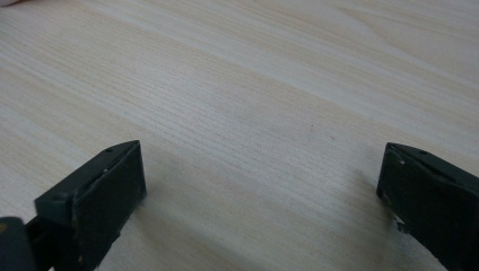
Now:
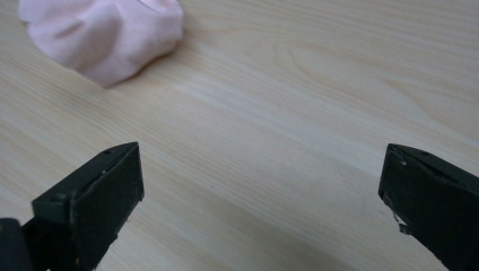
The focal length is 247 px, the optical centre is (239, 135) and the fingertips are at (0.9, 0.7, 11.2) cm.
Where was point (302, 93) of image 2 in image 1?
[246, 16]
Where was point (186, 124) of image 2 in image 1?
[104, 46]
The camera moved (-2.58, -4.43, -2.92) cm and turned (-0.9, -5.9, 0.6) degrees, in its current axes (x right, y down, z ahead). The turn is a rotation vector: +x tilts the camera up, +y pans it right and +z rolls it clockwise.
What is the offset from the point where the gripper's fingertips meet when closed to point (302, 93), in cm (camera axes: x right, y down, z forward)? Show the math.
Match in image 1: (246, 16)
Lens distortion: small
Corrected for the turn = (246, 16) rotated by (0.9, 5.9, -0.6) degrees = (270, 10)
Parallax in y = 10 - 93 = -83 px
Pixels from centre = 10 - 135 = -125 px
Depth = (focal length * move down - pixels from centre * move ahead) / parallax = (247 * (-4.43) - (-125) * (-2.92)) / (-83) = (-1094.21 - 365) / (-83) = -1459.21 / (-83) = 17.6 cm
Right of the camera = (x - centre x) * depth / focal length = (302 - 239) * 17.6 / 247 = 4.5 cm
Down from the camera = (y - centre y) * depth / focal length = (93 - 135) * 17.6 / 247 = -3.0 cm
Offset = (right, down, depth) - fingertips = (4.5, -3.0, 17.6) - (0.9, 0.7, 11.2) = (3.6, -3.7, 6.4) cm
Is that point where the fingertips would close? no
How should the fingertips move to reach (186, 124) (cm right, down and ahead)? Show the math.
Match in image 1: (104, 46)
Lens distortion: small
Corrected for the turn = (104, 46) rotated by (0.9, 5.9, -0.6) degrees = (134, 47)
Parallax in y = 47 - 124 = -77 px
Pixels from centre = 47 - 135 = -88 px
Depth = (focal length * move down - pixels from centre * move ahead) / parallax = (247 * (-4.43) - (-88) * (-2.92)) / (-77) = (-1094.21 - 256.96) / (-77) = -1351.17 / (-77) = 17.5 cm
Right of the camera = (x - centre x) * depth / focal length = (186 - 239) * 17.5 / 247 = -3.8 cm
Down from the camera = (y - centre y) * depth / focal length = (124 - 135) * 17.5 / 247 = -0.8 cm
Offset = (right, down, depth) - fingertips = (-3.8, -0.8, 17.5) - (0.9, 0.7, 11.2) = (-4.7, -1.5, 6.3) cm
Is that point where the fingertips would close? no
